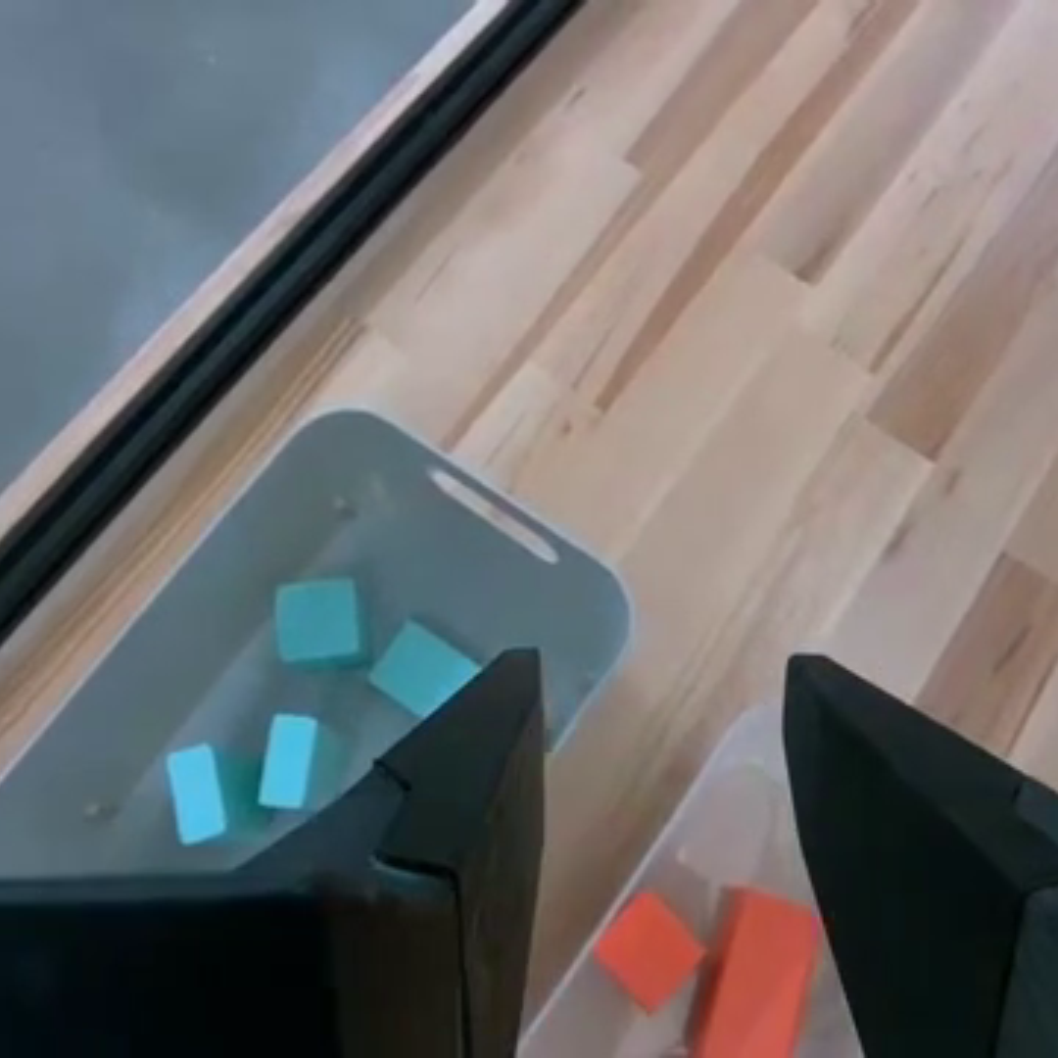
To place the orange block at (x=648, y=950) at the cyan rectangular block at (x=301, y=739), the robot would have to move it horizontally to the left in the image.
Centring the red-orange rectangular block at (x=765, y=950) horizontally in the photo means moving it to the left.
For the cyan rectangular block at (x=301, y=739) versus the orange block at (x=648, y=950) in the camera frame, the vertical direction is up.
